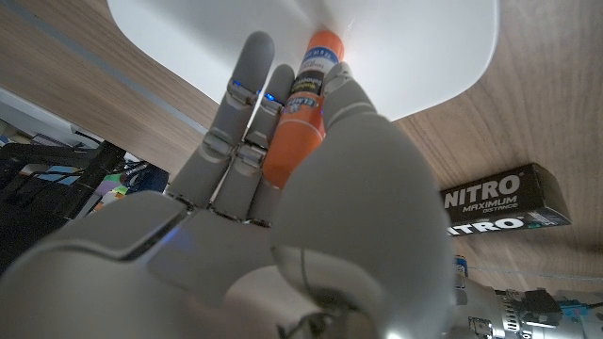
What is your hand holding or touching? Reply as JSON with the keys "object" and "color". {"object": "glue stick", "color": "orange"}
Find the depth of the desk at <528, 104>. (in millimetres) 154
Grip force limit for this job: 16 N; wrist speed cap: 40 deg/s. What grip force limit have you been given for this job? 16 N
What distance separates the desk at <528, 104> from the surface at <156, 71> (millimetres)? 334
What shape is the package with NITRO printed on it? It is a rectangular box.
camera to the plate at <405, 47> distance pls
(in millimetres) 126
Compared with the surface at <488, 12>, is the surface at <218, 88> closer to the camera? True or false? false
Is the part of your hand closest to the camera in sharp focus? No, it's blurry.
